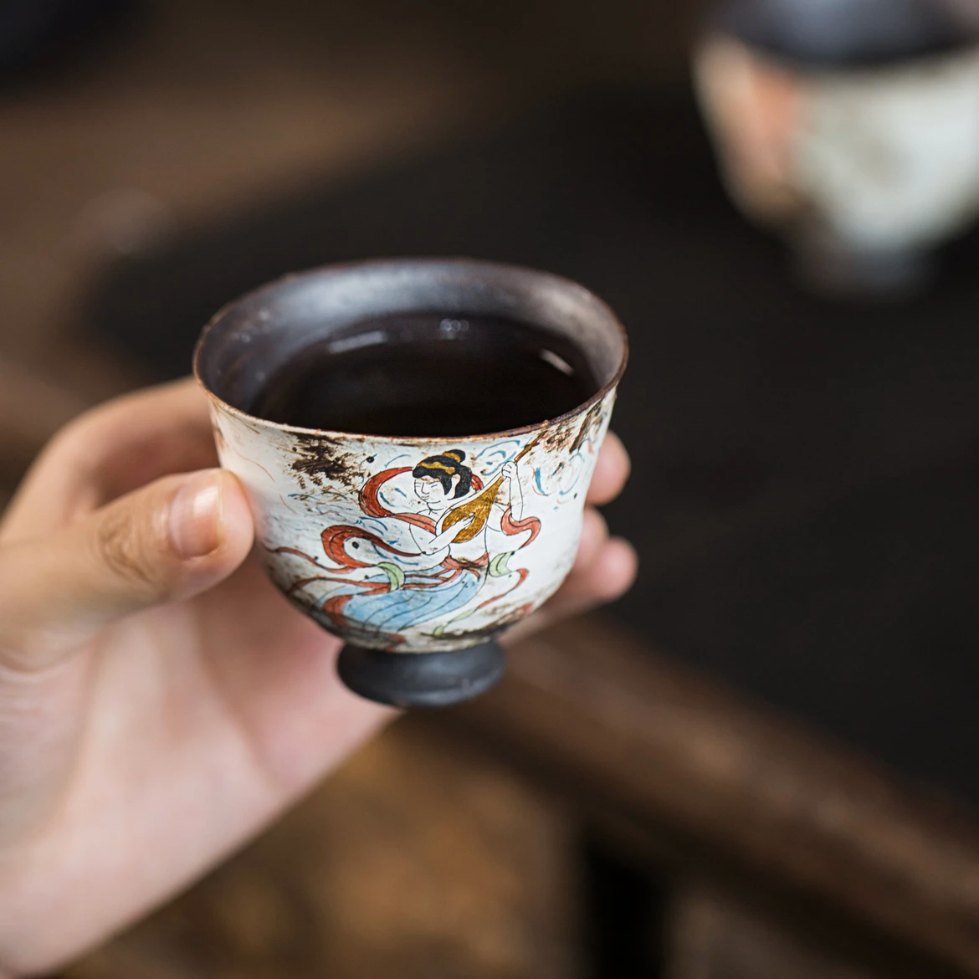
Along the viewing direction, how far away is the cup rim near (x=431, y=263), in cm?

That's 34.3 cm.

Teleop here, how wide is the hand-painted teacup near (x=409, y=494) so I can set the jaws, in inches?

About 2.7 in, judging by the image.

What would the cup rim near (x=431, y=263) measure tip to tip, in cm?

Approximately 7.0 cm.

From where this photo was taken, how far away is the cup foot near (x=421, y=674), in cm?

Approximately 33.4 cm.

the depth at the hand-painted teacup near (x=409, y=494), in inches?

Estimated at 11.6 in.

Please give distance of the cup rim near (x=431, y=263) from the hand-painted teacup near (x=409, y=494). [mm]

The distance is about 62 mm.

